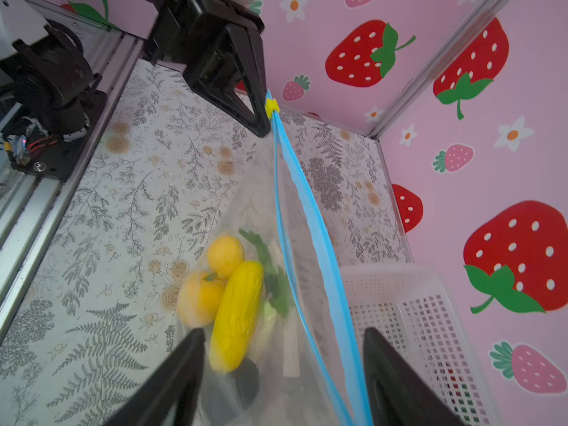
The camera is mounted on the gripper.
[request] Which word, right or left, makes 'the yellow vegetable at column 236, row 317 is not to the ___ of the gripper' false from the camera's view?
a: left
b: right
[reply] a
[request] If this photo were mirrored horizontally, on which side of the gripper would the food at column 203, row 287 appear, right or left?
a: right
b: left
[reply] a
